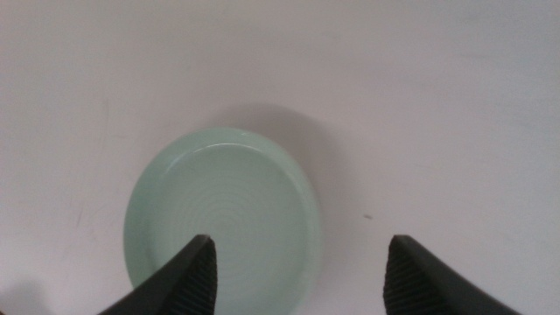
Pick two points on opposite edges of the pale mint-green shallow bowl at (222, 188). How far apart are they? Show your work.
Physical size ≈ 17.3 cm
Edge pixels: (125, 221), (318, 221)
Apparent size = 318 − 125 = 193 px
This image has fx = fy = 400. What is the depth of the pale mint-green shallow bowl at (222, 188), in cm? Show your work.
Depth = focal length × physical size ÷ apparent size = 400 × 17.3 ÷ 193 = 35.9 cm
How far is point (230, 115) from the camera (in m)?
0.387
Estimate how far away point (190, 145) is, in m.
0.369
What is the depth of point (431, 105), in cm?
32.5
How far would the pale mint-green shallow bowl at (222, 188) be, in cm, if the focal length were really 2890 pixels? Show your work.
Depth = focal length × physical size ÷ apparent size = 2890 × 17.3 ÷ 193 = 259.1 cm
